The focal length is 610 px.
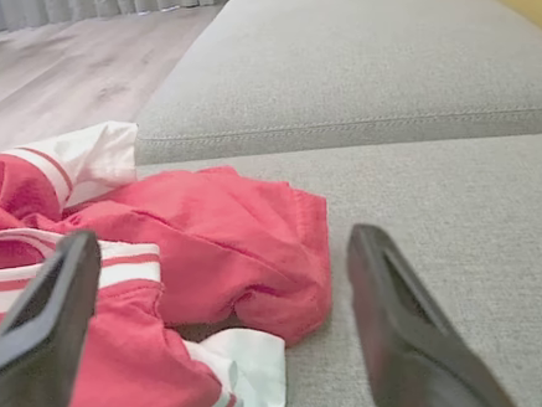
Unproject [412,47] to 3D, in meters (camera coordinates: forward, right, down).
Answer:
(0.773, 0.173, -0.193)

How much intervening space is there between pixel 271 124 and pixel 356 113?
3.61 inches

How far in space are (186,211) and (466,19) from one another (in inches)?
29.75

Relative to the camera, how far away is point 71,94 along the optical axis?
7.186 ft

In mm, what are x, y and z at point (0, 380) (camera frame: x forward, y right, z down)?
(73, -33, 22)

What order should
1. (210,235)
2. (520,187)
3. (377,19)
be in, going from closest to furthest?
(210,235)
(520,187)
(377,19)

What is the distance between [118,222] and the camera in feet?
0.848

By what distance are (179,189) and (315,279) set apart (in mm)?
78

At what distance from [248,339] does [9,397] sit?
7.00 inches

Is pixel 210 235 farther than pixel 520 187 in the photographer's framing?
No

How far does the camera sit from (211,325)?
0.895ft

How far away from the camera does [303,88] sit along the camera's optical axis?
0.709 metres

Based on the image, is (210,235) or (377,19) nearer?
(210,235)

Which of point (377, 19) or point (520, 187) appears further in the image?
point (377, 19)

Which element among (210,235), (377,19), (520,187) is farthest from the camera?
(377,19)

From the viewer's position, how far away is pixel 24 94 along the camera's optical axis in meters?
2.278

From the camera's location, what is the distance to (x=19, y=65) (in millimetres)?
2813

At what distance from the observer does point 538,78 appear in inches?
26.83

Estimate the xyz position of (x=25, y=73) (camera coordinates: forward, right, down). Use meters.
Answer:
(2.601, -1.082, -0.572)

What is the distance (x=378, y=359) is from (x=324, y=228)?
22.0 centimetres

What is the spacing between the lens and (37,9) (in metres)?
3.819

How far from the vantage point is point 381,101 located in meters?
0.669

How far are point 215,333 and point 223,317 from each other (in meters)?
0.012
